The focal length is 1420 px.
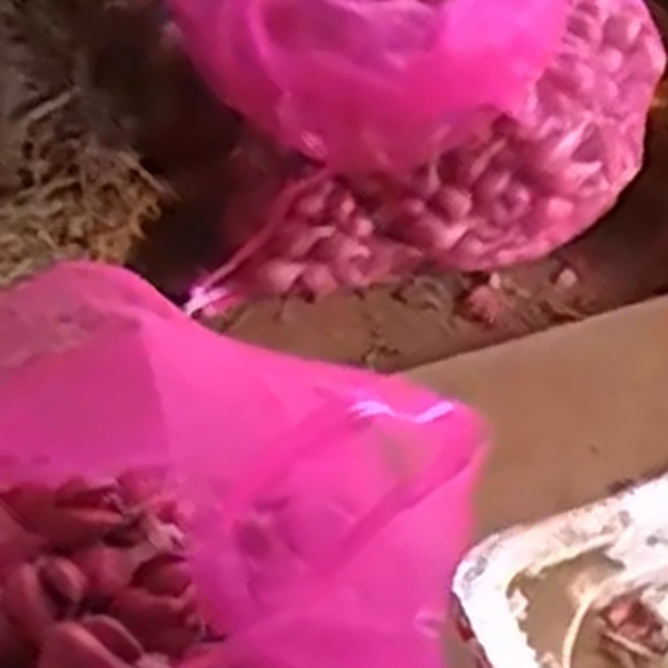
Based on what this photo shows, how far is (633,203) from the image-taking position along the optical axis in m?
1.146

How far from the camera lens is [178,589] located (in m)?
0.701

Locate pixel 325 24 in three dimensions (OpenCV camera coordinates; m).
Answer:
(-0.005, -0.217, 1.006)

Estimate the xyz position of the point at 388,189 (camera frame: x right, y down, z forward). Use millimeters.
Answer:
(41, -108, 1061)

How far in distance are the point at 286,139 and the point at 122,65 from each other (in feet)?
0.577

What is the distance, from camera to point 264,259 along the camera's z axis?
1.105m

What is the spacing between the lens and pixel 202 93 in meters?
1.191

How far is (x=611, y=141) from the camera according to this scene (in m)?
1.056

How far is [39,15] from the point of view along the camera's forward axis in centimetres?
120.7

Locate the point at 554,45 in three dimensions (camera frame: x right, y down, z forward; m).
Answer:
(0.155, -0.204, 0.989)

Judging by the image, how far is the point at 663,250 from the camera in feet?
3.783

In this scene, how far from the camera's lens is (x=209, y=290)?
3.651 feet

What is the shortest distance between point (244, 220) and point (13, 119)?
0.183 metres

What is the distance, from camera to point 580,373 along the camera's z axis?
1.067 m
